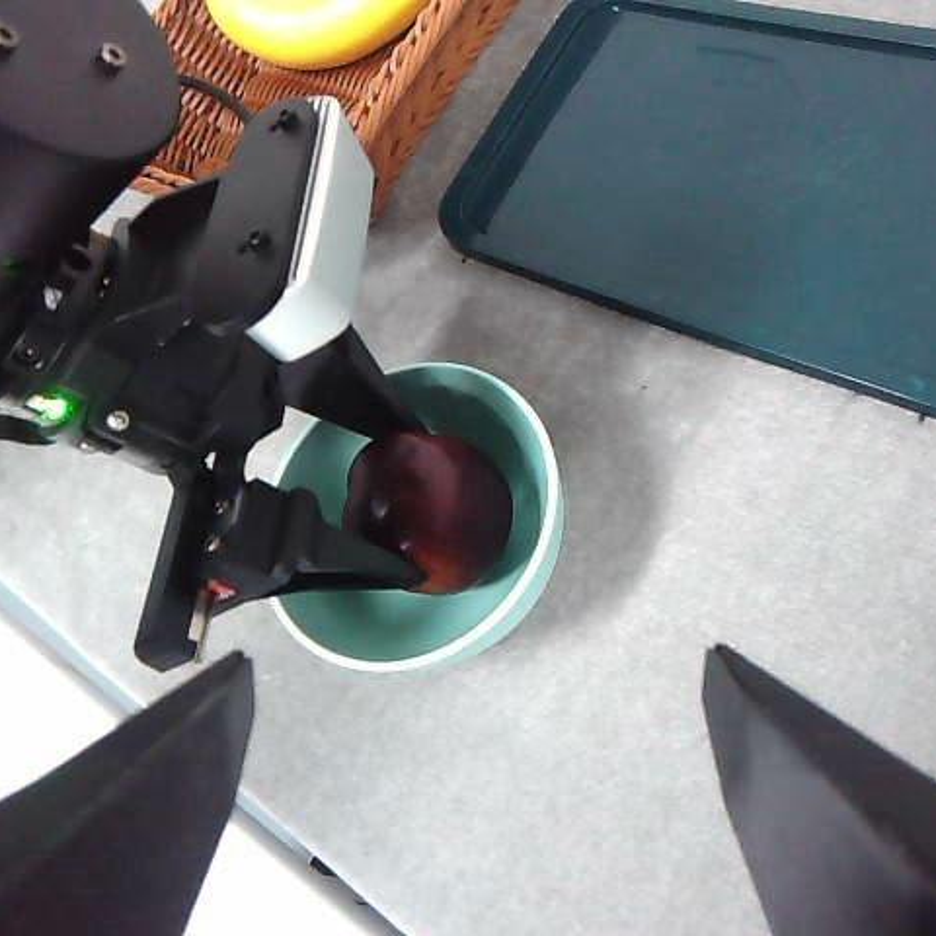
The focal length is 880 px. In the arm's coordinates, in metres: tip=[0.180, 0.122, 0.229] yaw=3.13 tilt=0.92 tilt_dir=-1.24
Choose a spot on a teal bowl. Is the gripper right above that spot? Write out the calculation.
Teal bowl: pixel (377, 632)
Where the gripper would land: (726, 823)
Offset right in the picture ≈ -0.113 m
Offset up in the picture ≈ 0.066 m
Picture right, in the arm's axes = (cos(yaw), sin(yaw)) = (cos(3.13), sin(3.13)) = (-1.000, 0.012)
Picture up, in the arm's axes = (-sin(yaw), cos(yaw)) = (-0.012, -1.000)
Move = offset right · picture right + offset up · picture up = -0.113 · (-1.000, 0.012) + 0.066 · (-0.012, -1.000) = (0.112, -0.067) m
Goal = tip + move = (0.180, 0.122) + (0.112, -0.067) = (0.292, 0.055) m
Distance to move = √(0.112² + (-0.067)²) = 0.131 m
Lined up (within 0.02 m)? 0.131 ≥ 0.02, so no
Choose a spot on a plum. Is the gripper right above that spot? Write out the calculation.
Plum: pixel (429, 498)
Where the gripper would land: (726, 823)
Offset right in the picture ≈ -0.074 m
Offset up in the picture ≈ 0.098 m
Picture right, in the arm's axes = (cos(yaw), sin(yaw)) = (cos(3.13), sin(3.13)) = (-1.000, 0.012)
Picture up, in the arm's axes = (-sin(yaw), cos(yaw)) = (-0.012, -1.000)
Move = offset right · picture right + offset up · picture up = -0.074 · (-1.000, 0.012) + 0.098 · (-0.012, -1.000) = (0.073, -0.099) m
Goal = tip + move = (0.180, 0.122) + (0.073, -0.099) = (0.253, 0.023) m
Distance to move = √(0.073² + (-0.099)²) = 0.123 m
Lined up (within 0.02 m)? 0.123 ≥ 0.02, so no
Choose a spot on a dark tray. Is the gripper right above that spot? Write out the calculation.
Dark tray: pixel (827, 195)
Where the gripper would land: (726, 823)
Offset right in the picture ≈ 0.072 m
Offset up in the picture ≈ 0.238 m
Picture right, in the arm's axes = (cos(yaw), sin(yaw)) = (cos(3.13), sin(3.13)) = (-1.000, 0.012)
Picture up, in the arm's axes = (-sin(yaw), cos(yaw)) = (-0.012, -1.000)
Move = offset right · picture right + offset up · picture up = 0.072 · (-1.000, 0.012) + 0.238 · (-0.012, -1.000) = (-0.075, -0.237) m
Goal = tip + move = (0.180, 0.122) + (-0.075, -0.237) = (0.105, -0.115) m
Distance to move = √((-0.075)² + (-0.237)²) = 0.249 m
Lined up (within 0.02 m)? 0.249 ≥ 0.02, so no
